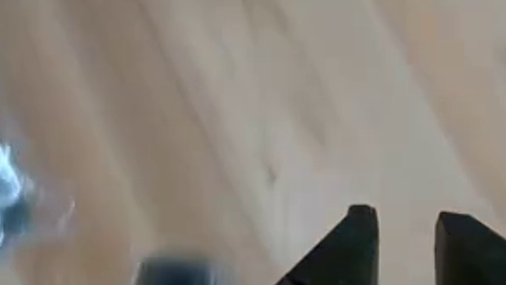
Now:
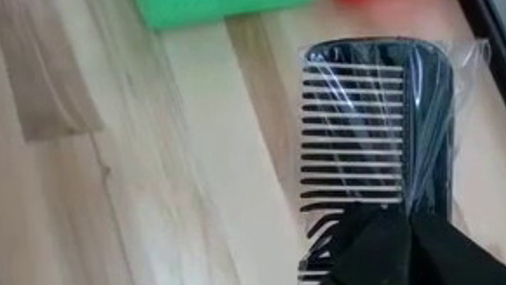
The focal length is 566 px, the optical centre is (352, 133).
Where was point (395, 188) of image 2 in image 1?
moved
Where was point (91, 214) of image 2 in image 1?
out of view
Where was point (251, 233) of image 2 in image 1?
out of view
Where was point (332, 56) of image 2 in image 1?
moved
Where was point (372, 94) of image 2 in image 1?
out of view
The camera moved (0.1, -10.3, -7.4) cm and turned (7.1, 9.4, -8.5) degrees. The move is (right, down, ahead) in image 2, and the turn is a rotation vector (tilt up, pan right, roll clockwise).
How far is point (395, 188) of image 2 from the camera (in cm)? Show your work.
In image 1: it moved, so can't triangulate
Estimated depth ≈ 11.1 cm
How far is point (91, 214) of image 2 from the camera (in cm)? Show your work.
In image 1: out of view, so can't triangulate
Estimated depth ≈ 29.7 cm
